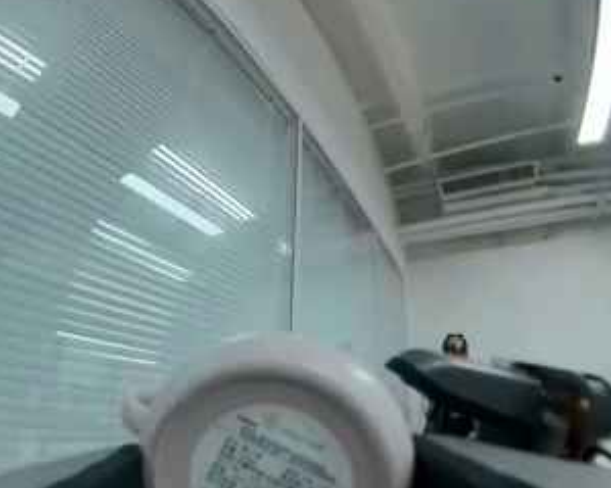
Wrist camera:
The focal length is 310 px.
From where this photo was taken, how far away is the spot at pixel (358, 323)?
The spot at pixel (358, 323) sits about 1832 millimeters away.
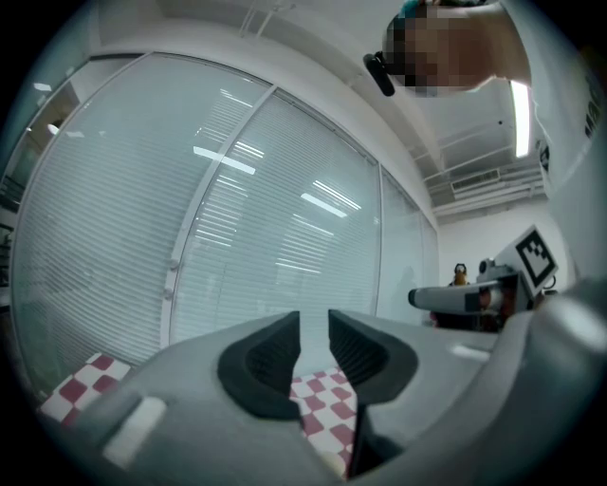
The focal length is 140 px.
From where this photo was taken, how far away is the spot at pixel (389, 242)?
The spot at pixel (389, 242) sits about 1202 millimeters away.
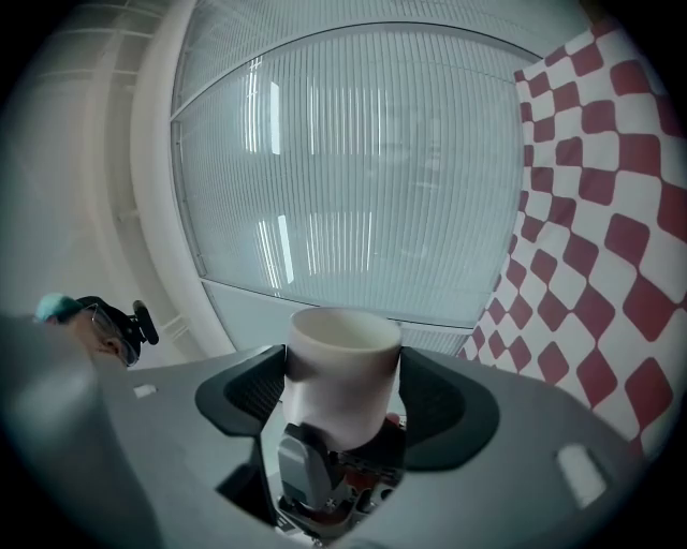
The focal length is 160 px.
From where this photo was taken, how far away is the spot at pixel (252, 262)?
The spot at pixel (252, 262) sits about 813 millimeters away.
